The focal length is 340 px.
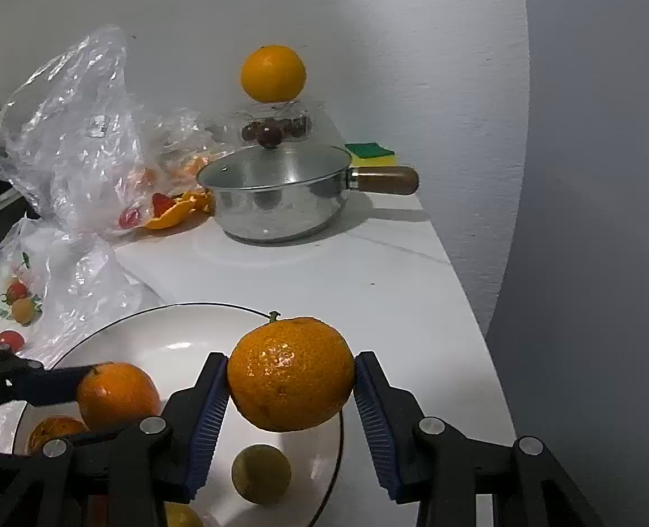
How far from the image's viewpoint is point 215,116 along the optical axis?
1.837ft

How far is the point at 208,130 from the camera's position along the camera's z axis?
0.463 m

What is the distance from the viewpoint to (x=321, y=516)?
124mm

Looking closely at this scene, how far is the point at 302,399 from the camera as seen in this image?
0.098 meters

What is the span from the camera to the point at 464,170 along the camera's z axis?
1.969 ft

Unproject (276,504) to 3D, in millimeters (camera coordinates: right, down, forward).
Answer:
(-18, 102, 118)

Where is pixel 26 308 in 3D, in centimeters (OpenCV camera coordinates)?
(-27.7, 4.2, 23.1)

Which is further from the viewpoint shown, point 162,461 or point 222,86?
point 222,86

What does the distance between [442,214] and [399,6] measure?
0.399 meters

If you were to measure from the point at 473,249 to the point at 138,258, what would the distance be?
62.5cm

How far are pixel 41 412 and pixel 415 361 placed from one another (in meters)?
0.227

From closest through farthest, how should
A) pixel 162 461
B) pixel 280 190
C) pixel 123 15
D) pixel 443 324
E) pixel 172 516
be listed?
pixel 162 461
pixel 172 516
pixel 443 324
pixel 280 190
pixel 123 15

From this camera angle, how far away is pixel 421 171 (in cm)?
60.7

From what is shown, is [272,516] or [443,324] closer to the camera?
[272,516]

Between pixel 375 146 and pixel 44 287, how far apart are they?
524mm

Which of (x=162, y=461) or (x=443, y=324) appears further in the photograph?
(x=443, y=324)

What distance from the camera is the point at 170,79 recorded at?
531 mm

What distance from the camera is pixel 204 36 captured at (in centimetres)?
49.0

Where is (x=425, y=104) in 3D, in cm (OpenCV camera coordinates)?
(18.4, -27.8, 54.4)

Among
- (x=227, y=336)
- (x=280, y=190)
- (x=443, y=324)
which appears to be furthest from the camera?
(x=280, y=190)

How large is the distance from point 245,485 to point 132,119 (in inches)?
16.22

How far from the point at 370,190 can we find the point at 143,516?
1.067 ft

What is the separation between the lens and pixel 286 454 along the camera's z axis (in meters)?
0.142
